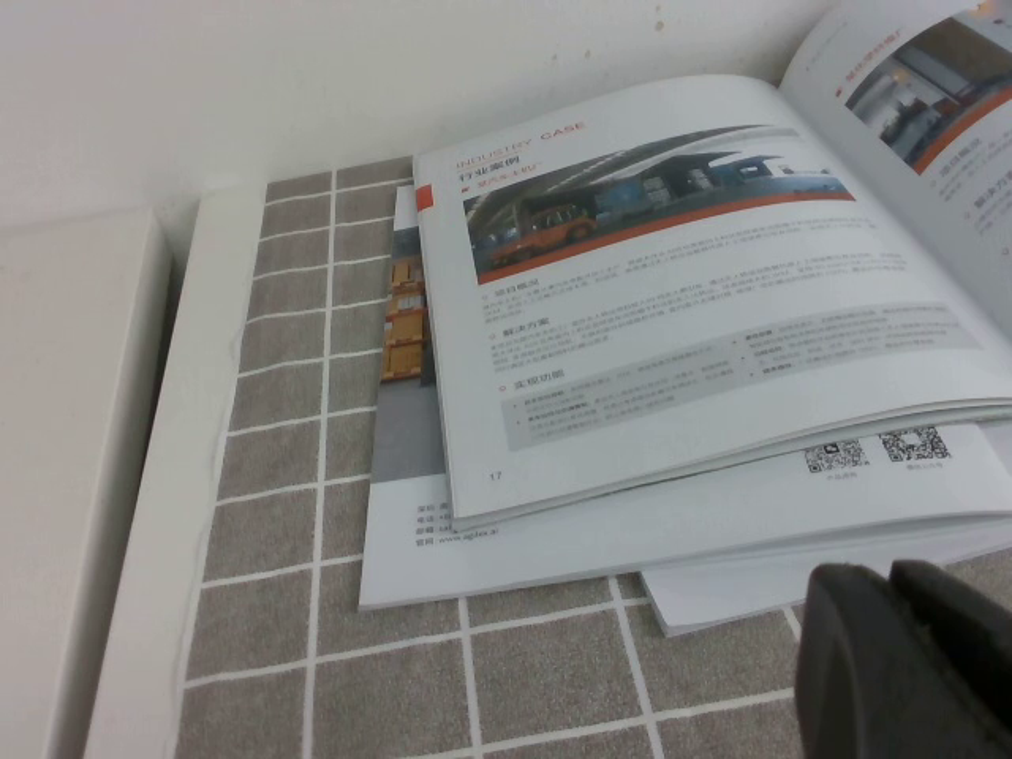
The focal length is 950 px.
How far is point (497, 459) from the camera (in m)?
0.34
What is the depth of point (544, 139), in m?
0.51
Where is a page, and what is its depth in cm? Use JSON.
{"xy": [672, 296], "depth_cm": 38.5}
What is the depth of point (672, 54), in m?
0.55
